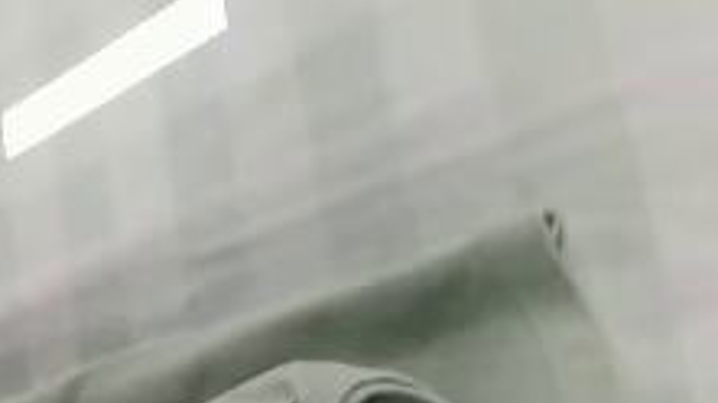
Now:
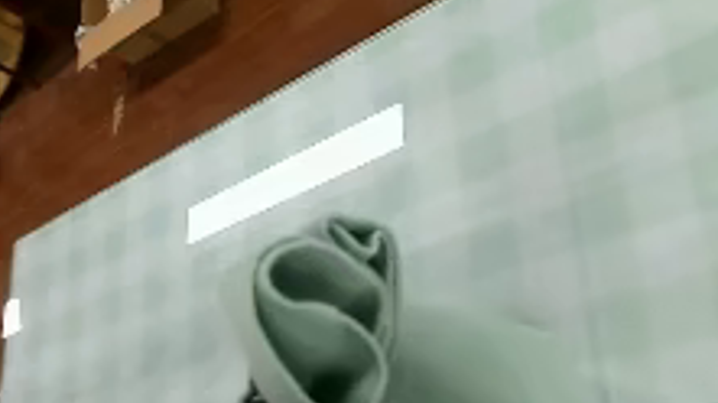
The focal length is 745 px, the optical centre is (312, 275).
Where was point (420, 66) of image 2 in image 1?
[17, 71]
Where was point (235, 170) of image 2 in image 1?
out of view
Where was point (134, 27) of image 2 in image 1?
out of view
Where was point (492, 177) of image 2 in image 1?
[104, 259]
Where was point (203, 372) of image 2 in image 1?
out of view
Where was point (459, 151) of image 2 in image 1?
[66, 212]
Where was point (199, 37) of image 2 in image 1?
out of view
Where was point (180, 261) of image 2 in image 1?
out of view
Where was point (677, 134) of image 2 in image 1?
[315, 221]
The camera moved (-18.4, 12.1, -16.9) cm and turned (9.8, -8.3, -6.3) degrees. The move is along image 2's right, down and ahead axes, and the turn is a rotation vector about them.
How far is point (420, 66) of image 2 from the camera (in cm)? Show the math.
Match in image 1: (17, 71)
Lens distortion: small
With the camera's turn undone = (17, 71) rotated by (-9.8, 8.3, 6.3) degrees = (159, 186)
Disparity in x = 159 - 420 = -261 px
Pixels from centre = 159 - 312 = -153 px
Depth = (focal length * move right - pixels from centre * move ahead) / disparity = (745 * (-18.4) - (-153) * (-16.9)) / (-261) = (-13708 - 2585.7) / (-261) = -16293.7 / (-261) = 62.4 cm
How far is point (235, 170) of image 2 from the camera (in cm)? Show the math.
Match in image 1: out of view, so can't triangulate
Estimated depth ~ 74.9 cm
